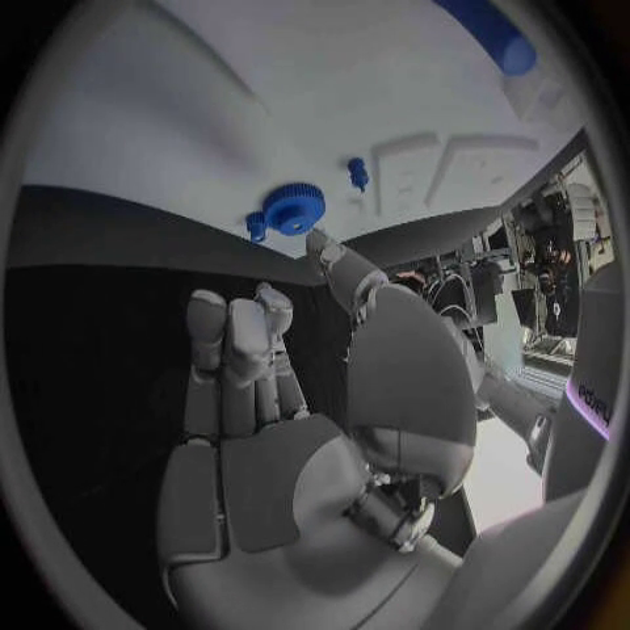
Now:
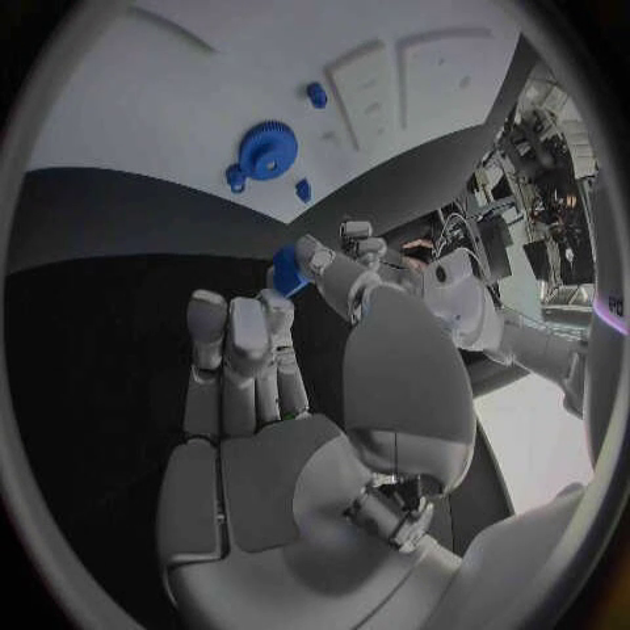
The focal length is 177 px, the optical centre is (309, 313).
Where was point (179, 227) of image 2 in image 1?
[186, 251]
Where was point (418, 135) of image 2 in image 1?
[436, 210]
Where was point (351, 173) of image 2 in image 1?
[366, 230]
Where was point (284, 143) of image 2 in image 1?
[314, 208]
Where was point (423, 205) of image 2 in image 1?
[423, 253]
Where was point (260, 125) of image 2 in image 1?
[292, 185]
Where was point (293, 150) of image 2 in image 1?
[320, 213]
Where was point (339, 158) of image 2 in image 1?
[359, 219]
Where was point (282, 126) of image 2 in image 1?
[315, 191]
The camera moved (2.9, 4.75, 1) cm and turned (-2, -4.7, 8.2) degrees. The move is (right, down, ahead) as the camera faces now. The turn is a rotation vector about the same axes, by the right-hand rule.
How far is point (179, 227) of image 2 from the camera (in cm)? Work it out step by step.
In image 1: (186, 251)
Lens distortion: too large to triangulate
Depth ≈ 19.9 cm
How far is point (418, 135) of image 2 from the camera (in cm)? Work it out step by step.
In image 1: (436, 210)
Lens distortion: too large to triangulate
Depth ≈ 17.5 cm
